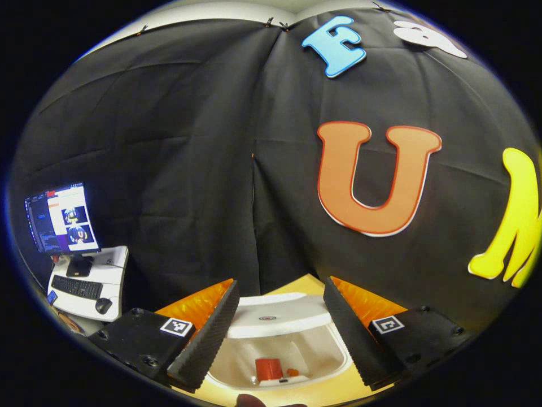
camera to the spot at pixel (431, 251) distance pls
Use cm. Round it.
24
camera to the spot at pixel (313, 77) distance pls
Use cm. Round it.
41
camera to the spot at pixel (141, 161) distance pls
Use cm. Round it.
54
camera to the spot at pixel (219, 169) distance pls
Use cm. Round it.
63
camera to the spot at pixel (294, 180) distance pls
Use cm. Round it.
54
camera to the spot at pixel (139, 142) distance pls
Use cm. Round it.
50
